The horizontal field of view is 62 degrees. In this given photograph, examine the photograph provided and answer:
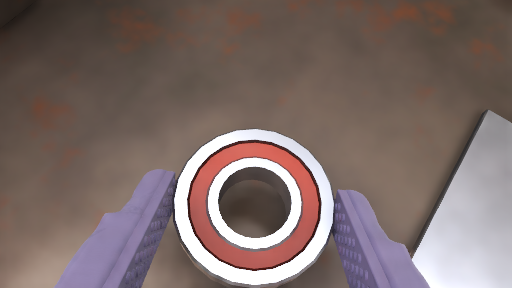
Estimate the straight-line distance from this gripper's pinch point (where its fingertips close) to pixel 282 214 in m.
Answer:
0.048

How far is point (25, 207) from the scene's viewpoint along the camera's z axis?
0.668 feet

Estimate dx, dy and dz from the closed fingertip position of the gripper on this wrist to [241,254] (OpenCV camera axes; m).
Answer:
(-0.005, 0.018, -0.014)

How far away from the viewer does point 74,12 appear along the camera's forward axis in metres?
0.250

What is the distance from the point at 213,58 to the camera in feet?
0.802

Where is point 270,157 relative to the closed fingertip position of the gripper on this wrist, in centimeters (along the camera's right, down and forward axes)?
(0.6, -1.6, 0.1)

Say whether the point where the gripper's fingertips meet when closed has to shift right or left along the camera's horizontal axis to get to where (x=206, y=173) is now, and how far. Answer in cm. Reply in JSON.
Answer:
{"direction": "left", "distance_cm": 1.8}

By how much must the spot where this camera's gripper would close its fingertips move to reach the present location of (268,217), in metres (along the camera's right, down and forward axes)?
(0.007, 0.014, 0.043)

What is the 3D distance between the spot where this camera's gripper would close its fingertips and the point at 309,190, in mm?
22

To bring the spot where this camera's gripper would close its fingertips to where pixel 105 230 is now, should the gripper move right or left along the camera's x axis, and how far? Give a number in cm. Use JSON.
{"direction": "left", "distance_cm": 4.1}

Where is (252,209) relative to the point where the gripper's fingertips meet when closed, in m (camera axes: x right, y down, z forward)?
(-0.001, 0.011, 0.044)

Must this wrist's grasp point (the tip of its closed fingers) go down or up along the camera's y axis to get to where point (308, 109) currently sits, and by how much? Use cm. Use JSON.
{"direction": "up", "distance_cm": 4.1}

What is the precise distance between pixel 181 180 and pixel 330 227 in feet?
0.192

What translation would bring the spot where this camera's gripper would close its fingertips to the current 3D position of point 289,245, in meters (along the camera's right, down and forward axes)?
(0.013, 0.015, -0.012)

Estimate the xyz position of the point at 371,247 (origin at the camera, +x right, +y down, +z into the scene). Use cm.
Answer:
(3.4, 3.1, 12.6)

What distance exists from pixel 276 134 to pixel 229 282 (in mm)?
60

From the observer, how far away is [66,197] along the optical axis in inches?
8.14

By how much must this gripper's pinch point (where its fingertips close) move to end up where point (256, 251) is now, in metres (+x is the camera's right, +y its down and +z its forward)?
(0.001, 0.017, -0.014)

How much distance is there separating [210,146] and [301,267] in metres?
0.057

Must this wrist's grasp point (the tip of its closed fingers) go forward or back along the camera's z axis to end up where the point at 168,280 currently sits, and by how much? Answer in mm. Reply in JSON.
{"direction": "forward", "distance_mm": 28}
